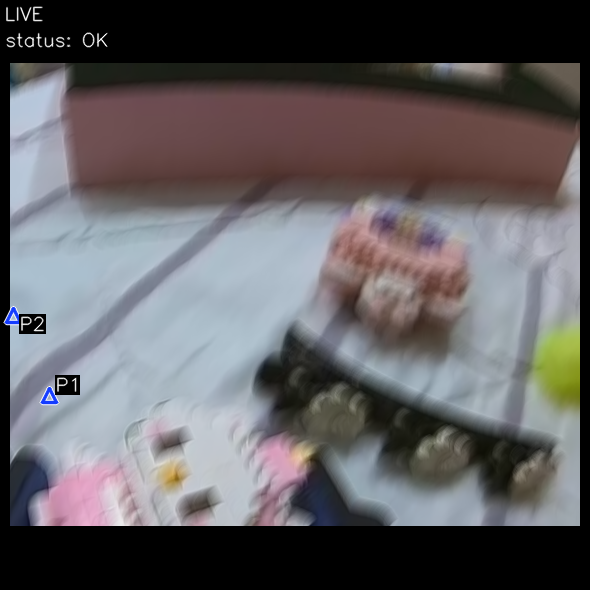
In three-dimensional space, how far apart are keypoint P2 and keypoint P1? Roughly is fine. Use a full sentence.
The segment joining keypoint P2 and keypoint P1 has a length of 36 mm.
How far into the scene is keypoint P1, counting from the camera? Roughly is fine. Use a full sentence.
The distance from the camera to keypoint P1 is 128 mm.
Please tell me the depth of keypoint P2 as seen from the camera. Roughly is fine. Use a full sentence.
From the viewpoint of this photo, keypoint P2 is 147 mm away.
